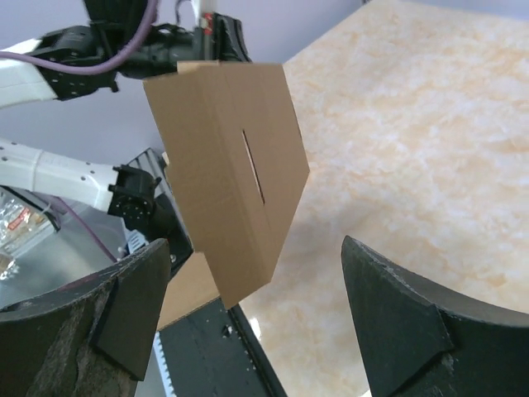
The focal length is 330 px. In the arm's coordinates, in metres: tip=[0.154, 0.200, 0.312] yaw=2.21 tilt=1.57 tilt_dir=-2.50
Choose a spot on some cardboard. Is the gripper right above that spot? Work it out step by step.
Cardboard: at (237, 169)
Going straight down, the gripper lands at: (362, 377)
Gap right in the picture ≈ -0.010 m
Gap up in the picture ≈ 0.047 m
Picture right, in the arm's axes = (cos(yaw), sin(yaw)) = (cos(2.21), sin(2.21)) = (-0.597, 0.803)
Picture up, in the arm's axes = (-sin(yaw), cos(yaw)) = (-0.803, -0.597)
Move = gap right * picture right + gap up * picture up = -0.010 * (-0.597, 0.803) + 0.047 * (-0.803, -0.597) = (-0.032, -0.036) m
New position = tip + move = (0.154, 0.200) + (-0.032, -0.036) = (0.122, 0.164) m
Length of the move = sqrt((-0.032)^2 + (-0.036)^2) = 0.048 m
Lined up (within 0.02 m)? 0.048 >= 0.02, so no
